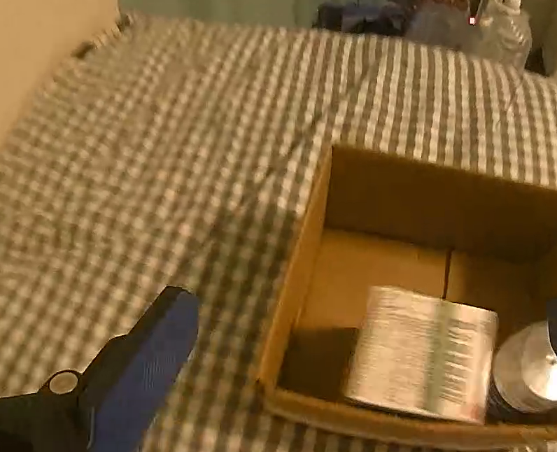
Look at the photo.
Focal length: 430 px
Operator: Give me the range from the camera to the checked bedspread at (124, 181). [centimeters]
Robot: Looks like 42.2 cm.
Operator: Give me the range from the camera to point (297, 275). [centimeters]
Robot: Looks like 27.6 cm.
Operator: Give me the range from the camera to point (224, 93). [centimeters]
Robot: Looks like 49.9 cm.
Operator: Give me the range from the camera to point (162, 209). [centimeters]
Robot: Looks like 40.4 cm.
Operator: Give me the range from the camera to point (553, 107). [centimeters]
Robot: Looks like 43.1 cm.
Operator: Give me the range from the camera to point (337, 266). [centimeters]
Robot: Looks like 36.5 cm.
